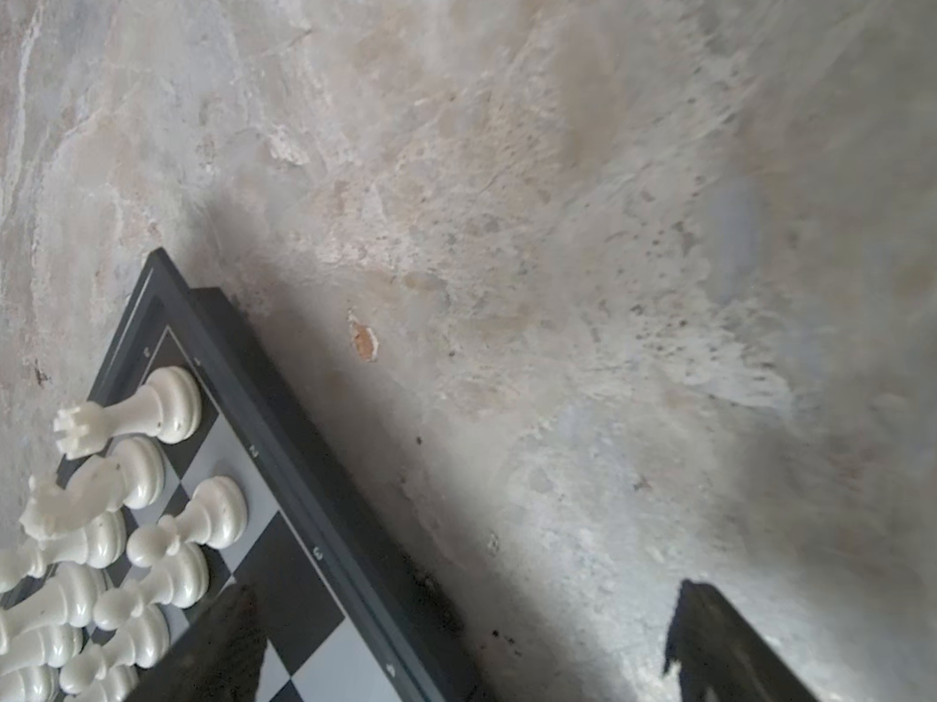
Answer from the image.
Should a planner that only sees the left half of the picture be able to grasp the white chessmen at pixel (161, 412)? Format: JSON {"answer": "yes"}
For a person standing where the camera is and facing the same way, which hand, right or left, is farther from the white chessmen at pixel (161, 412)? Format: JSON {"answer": "right"}
